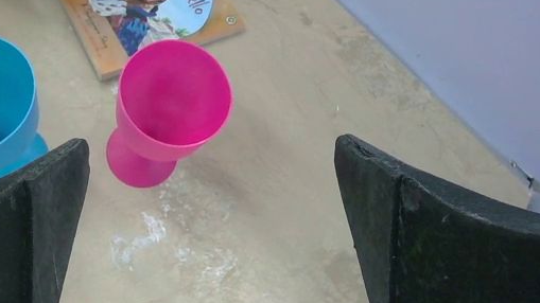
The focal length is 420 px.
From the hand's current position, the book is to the left.
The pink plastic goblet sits 22 cm from the gripper's fingertips.
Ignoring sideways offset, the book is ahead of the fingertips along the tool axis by 31 cm.
